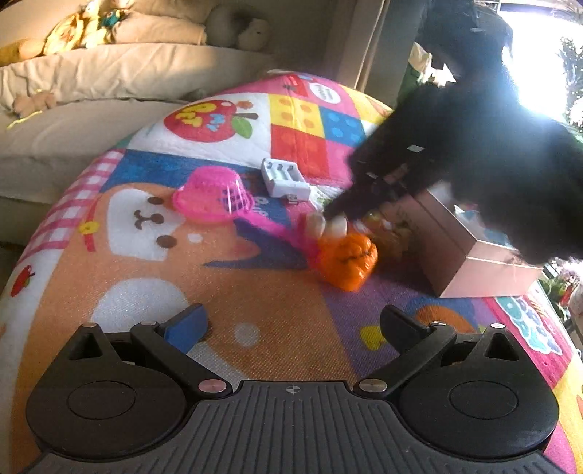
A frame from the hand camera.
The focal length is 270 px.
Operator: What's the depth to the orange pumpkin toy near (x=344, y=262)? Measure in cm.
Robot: 20.2 centimeters.
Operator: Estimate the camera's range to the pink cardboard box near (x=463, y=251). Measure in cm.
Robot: 20.6 centimeters.
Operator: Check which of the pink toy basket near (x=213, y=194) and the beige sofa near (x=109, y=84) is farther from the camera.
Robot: The beige sofa.
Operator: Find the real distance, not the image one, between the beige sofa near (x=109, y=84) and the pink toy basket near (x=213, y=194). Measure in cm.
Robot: 116.7 centimeters.
